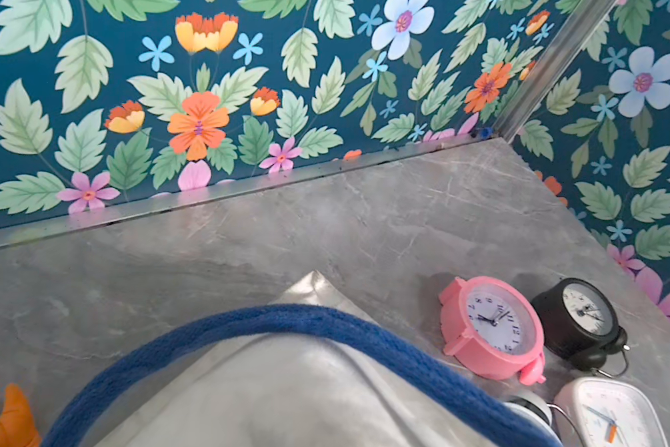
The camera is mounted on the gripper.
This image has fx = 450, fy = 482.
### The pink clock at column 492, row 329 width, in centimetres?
11.6 cm.

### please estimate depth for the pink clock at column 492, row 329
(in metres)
0.509 m.

